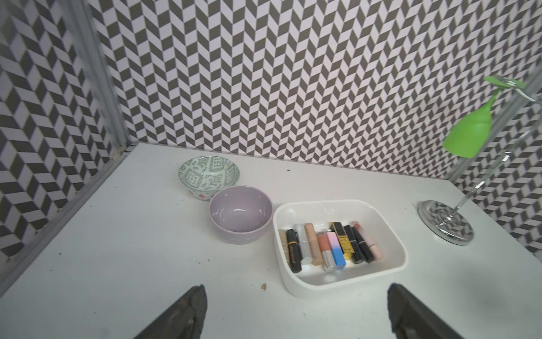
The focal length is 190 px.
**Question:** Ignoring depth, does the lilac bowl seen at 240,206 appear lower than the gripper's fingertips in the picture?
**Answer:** No.

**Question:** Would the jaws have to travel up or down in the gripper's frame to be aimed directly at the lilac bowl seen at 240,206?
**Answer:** To aim directly at the lilac bowl seen at 240,206, the end effector must shift, in its own frame, down.

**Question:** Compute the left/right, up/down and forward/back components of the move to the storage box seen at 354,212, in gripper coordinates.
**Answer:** In the end effector's own frame, reaching the storage box seen at 354,212 takes a move of 15.7 centimetres right, 17.2 centimetres down and 30.6 centimetres forward.

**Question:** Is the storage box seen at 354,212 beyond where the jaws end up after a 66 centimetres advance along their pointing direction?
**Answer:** no

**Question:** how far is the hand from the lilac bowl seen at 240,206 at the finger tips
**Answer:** 34.0 centimetres in a straight line.

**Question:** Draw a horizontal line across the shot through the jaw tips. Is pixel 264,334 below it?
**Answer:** Yes.

